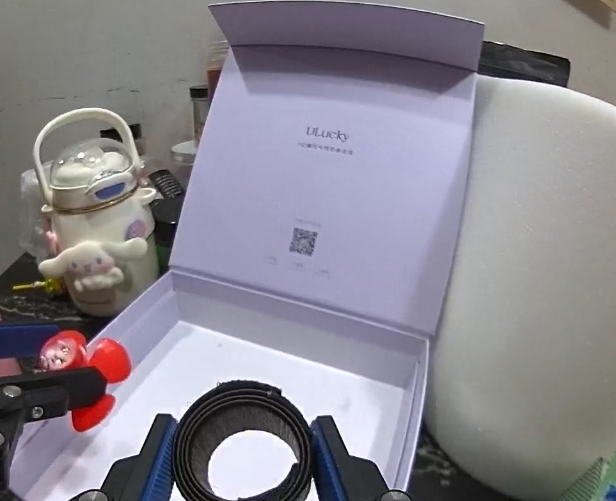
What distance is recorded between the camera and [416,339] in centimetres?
27.5

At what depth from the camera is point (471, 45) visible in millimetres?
263

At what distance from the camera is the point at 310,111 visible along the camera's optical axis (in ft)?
1.03

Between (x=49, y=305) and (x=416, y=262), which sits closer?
(x=416, y=262)

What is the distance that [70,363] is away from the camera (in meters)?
0.14

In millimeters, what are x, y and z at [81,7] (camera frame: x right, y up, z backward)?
(-301, 376, -428)

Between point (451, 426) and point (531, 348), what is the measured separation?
8.5cm

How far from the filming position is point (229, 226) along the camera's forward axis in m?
0.32

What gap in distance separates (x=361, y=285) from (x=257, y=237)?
3.49 inches

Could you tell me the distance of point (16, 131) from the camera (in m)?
0.52

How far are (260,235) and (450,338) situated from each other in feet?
0.53

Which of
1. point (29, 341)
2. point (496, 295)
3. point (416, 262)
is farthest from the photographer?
point (416, 262)

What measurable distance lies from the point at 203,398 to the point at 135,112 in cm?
51.8

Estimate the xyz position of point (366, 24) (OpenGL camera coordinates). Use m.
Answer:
(0.053, 0.183, -0.280)

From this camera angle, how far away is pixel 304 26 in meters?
0.30

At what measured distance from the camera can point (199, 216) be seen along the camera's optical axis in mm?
323

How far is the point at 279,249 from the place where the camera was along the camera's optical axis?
0.30m

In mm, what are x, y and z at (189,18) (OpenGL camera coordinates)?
(-140, 317, -443)

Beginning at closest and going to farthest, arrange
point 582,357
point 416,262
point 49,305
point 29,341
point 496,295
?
point 29,341, point 582,357, point 496,295, point 416,262, point 49,305

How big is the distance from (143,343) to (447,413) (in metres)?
0.24

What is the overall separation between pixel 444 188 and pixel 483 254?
6.3 cm

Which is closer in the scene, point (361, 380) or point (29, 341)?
point (29, 341)
